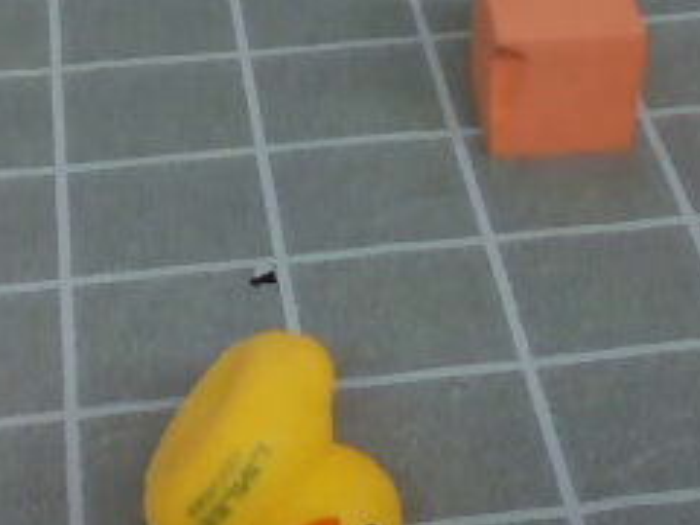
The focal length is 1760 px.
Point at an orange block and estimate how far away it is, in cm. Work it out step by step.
Location: (558, 33)
Edge pixels: (473, 56), (645, 51)
Size in pixels = √((645 - 473)² + (56 - 51)²) = 172 px
Real size ≈ 4.4 cm
Distance from the camera = focal length · real size / size in pixels = 1760 · 4.4 / 172 = 45.0 cm
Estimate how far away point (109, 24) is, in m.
0.49
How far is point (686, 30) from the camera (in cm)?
49.2
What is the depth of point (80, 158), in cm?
44.5
